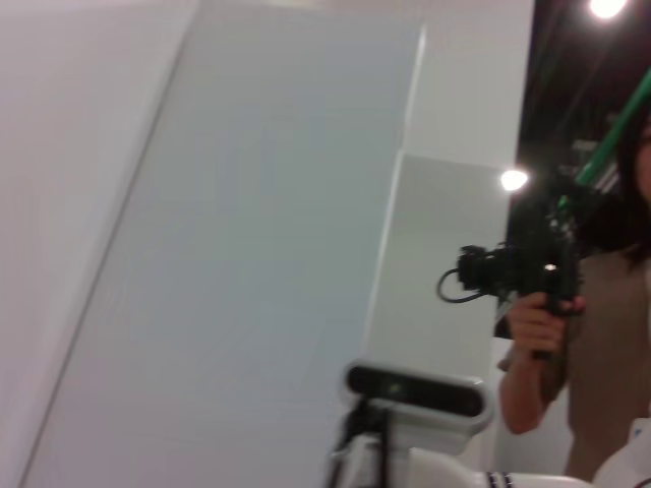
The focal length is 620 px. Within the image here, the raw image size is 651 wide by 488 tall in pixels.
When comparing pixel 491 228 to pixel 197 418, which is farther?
pixel 491 228

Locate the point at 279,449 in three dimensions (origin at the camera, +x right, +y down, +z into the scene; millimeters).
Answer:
(-48, 246, 753)

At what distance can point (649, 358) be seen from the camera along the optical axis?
0.880 m

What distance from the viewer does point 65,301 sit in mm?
780

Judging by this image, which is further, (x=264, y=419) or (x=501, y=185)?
(x=501, y=185)

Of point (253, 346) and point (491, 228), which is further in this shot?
point (491, 228)

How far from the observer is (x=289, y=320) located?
0.809 meters

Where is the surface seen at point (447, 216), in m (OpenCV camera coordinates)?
(0.394, -0.095, 1.905)

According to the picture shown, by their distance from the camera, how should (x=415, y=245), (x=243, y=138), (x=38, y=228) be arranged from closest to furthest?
(x=38, y=228), (x=243, y=138), (x=415, y=245)

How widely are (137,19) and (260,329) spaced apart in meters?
0.443

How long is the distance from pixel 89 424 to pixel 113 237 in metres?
0.248

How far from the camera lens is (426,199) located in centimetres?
192.6

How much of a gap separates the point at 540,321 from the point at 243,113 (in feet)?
1.668

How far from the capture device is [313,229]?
854mm

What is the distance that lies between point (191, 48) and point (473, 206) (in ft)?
3.867

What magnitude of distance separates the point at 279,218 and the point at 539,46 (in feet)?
11.480

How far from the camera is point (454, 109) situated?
2053 mm

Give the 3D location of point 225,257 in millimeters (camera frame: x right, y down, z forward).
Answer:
(-127, 15, 843)

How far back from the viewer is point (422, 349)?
174.2 centimetres

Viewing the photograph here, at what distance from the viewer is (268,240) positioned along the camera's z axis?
2.790ft

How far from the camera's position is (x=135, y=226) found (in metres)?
0.862

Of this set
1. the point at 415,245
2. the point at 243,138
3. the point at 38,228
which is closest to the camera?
the point at 38,228

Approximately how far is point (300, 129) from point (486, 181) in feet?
3.867
